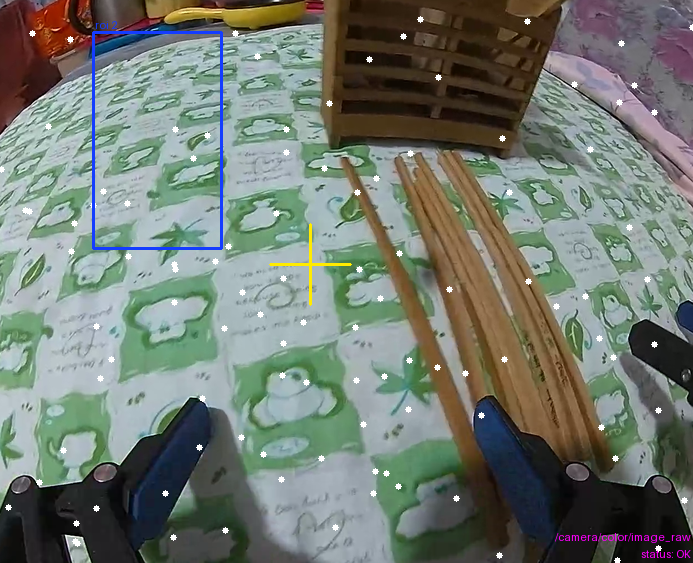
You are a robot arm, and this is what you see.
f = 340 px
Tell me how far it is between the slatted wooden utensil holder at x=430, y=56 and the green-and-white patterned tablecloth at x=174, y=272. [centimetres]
18.6

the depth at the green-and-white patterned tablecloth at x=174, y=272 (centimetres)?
14.4

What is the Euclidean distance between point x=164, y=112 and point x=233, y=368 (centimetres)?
24.3

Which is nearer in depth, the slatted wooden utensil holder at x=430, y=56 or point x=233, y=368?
point x=233, y=368

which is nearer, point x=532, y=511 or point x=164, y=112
point x=532, y=511

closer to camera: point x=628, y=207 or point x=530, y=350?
point x=530, y=350

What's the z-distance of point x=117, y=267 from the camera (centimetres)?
14.2

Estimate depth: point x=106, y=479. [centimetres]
5.7

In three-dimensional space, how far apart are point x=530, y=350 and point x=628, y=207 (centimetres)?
21.9

